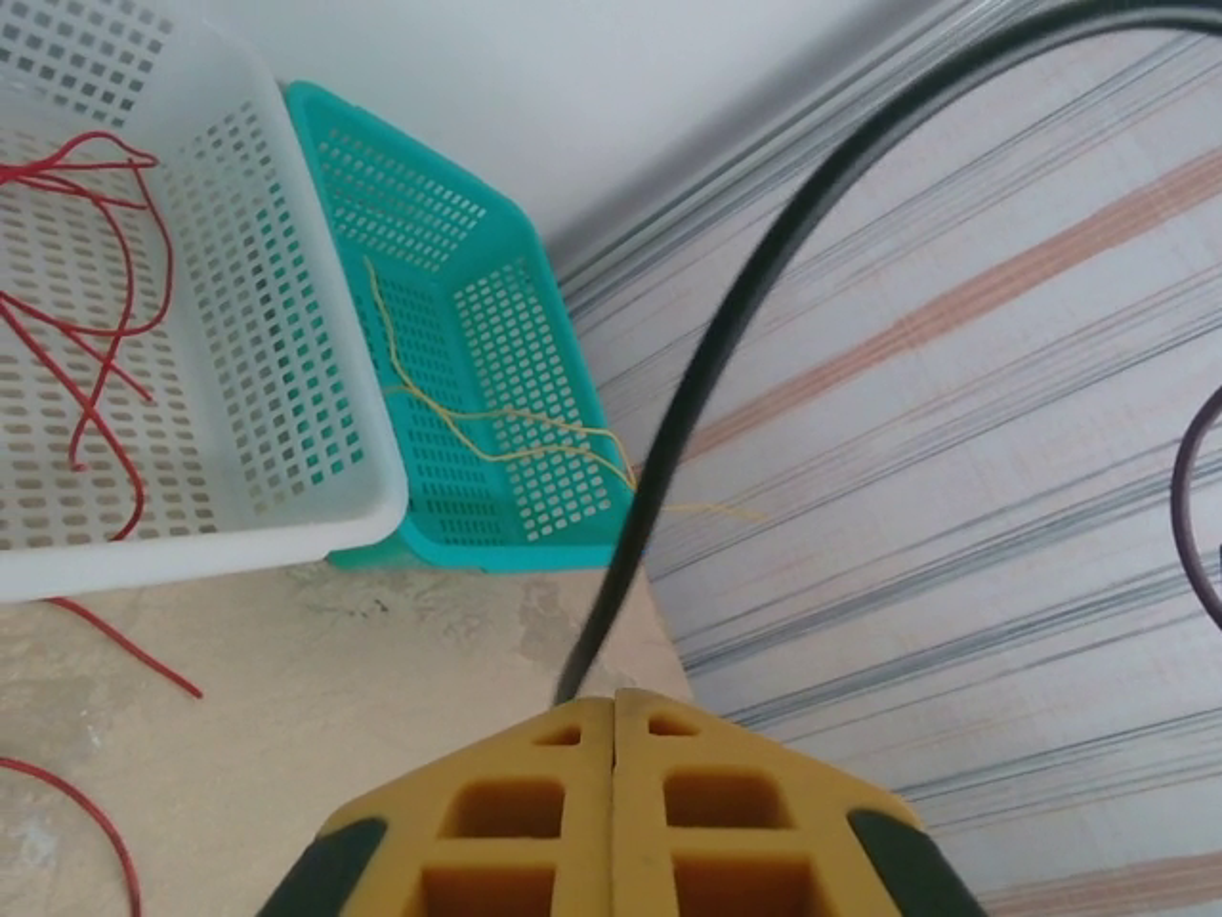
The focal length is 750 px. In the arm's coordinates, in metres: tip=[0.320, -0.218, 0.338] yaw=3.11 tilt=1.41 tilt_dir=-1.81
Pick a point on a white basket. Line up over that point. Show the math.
White basket: at (231, 344)
Where the gripper would land: left of the image
Error right in the image ≈ -0.020 m, after correcting for the viewing angle (in raw pixels, the point is right of the landing spot)
Error up in the image ≈ 0.323 m
Image right, in the arm's axes = (cos(yaw), sin(yaw)) = (cos(3.11), sin(3.11)) = (-1.000, 0.032)
Image up, in the arm's axes = (-sin(yaw), cos(yaw)) = (-0.032, -1.000)
Move = error right × image right + error up × image up = -0.020 × (-1.000, 0.032) + 0.323 × (-0.032, -1.000) = (0.010, -0.324) m
Goal = tip + move = (0.320, -0.218) + (0.010, -0.324) = (0.330, -0.542) m
Distance to move = √(0.010² + (-0.324)²) = 0.324 m
Lined up to begin with (within 0.02 m)? 0.324 ≥ 0.02, so no
